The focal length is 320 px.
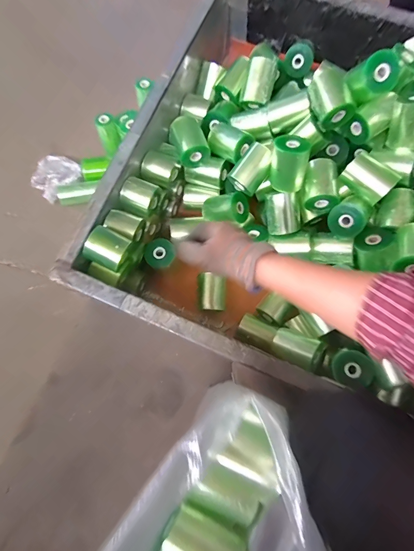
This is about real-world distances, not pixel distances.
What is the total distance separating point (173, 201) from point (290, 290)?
0.466 meters

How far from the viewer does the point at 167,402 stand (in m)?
0.655

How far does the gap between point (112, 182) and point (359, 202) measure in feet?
1.556

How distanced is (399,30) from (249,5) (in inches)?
13.33

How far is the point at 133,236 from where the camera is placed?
600 mm

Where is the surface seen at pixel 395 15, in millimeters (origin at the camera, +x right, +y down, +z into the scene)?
(390, -539, 656)

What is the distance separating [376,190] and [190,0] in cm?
112.0

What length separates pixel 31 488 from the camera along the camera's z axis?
601 millimetres

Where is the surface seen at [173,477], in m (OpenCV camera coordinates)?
(-0.027, 0.158, 0.248)

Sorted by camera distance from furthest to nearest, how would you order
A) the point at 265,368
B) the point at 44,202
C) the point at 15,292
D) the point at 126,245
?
the point at 44,202
the point at 15,292
the point at 126,245
the point at 265,368

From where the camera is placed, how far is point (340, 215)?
0.596 m

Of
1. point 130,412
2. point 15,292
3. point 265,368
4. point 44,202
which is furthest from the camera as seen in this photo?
point 44,202

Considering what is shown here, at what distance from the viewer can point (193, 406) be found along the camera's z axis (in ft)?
2.166

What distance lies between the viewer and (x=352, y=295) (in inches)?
12.02

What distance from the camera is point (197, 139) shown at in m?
0.645

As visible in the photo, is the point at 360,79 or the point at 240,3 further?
the point at 240,3

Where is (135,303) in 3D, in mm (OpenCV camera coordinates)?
(-120, 48, 535)

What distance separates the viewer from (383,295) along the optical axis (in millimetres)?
290

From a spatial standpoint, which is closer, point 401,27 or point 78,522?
point 78,522

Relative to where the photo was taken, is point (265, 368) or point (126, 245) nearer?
point (265, 368)

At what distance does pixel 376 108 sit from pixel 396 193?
0.166 metres

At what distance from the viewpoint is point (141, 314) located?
0.533m

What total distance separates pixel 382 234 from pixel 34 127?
0.944 meters
